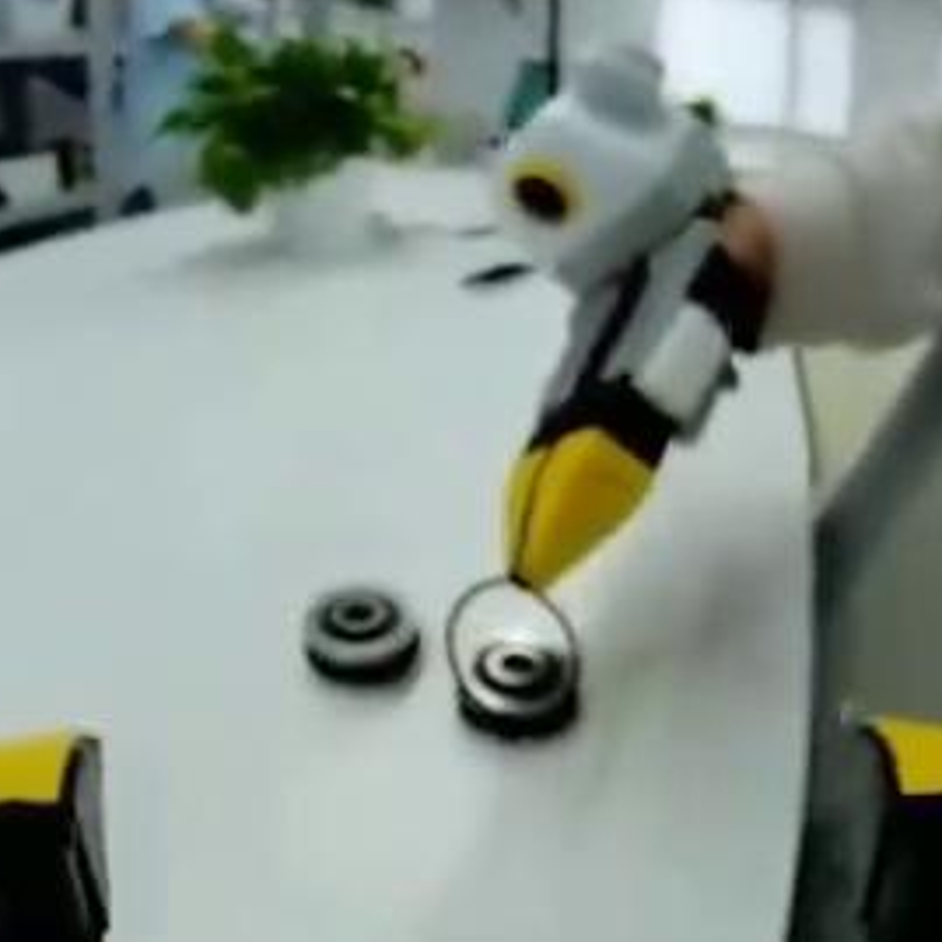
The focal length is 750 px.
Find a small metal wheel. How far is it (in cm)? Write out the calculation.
Pixel: (358, 635)
Edges: (302, 635), (418, 635)
Span in the image = 418 - 302 = 116 px
True span: about 4.1 cm
Depth = focal length * true span / span in the image = 750 * 4.1 / 116 = 26.5 cm
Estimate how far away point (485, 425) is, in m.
0.46
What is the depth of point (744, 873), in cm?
17.4
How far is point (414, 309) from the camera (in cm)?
70.7
